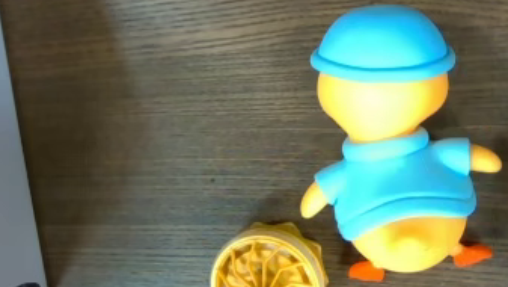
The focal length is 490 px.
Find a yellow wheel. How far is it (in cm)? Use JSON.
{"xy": [270, 280], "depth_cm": 21.2}
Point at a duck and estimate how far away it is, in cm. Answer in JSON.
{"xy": [397, 186], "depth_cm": 17.8}
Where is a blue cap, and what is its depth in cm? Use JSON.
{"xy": [383, 46], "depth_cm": 17.2}
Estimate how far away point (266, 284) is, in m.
0.21
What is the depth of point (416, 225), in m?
0.17
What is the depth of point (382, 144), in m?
0.18
